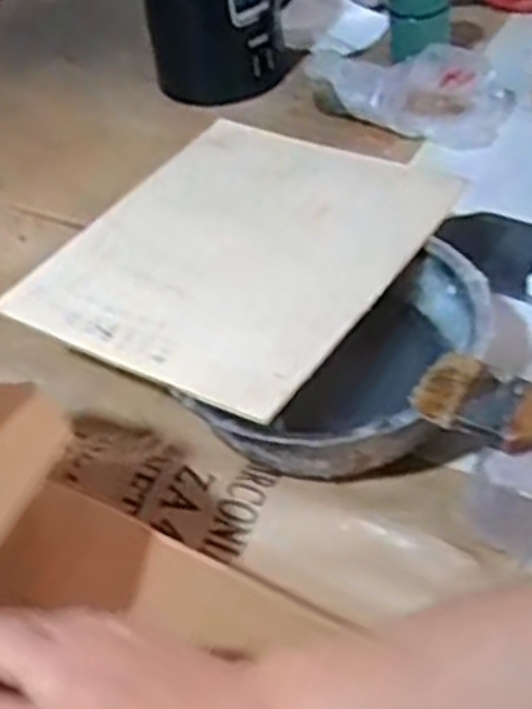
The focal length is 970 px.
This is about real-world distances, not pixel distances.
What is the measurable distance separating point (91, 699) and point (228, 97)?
84.4cm

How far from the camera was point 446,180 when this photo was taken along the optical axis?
0.746 metres

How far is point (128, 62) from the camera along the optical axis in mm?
1192

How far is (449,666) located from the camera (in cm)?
36.5

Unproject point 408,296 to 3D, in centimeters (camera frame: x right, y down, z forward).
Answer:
(10.4, -4.3, 70.6)

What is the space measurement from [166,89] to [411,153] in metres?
0.333

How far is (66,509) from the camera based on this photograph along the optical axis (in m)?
0.546

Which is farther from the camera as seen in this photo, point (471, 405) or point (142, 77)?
point (142, 77)

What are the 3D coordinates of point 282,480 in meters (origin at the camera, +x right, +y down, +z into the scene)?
(0.011, 0.082, 0.636)

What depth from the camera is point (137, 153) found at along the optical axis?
1.004 metres

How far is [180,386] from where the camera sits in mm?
615

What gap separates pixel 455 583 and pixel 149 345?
9.70 inches

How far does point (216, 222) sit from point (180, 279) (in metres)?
0.068

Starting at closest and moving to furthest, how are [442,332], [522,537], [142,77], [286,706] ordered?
[286,706]
[522,537]
[442,332]
[142,77]

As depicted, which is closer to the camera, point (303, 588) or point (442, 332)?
point (303, 588)

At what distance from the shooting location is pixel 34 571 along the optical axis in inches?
20.77

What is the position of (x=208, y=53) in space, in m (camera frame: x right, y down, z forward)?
(-0.064, -0.333, 1.063)

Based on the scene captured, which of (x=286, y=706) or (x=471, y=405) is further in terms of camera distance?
(x=471, y=405)

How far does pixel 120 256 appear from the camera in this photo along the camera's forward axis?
71.0 cm

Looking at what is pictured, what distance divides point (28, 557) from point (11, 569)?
11 millimetres

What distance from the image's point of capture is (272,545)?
610 mm

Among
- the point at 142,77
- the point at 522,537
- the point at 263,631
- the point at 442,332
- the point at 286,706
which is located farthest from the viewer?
the point at 142,77

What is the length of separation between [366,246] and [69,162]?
450 mm
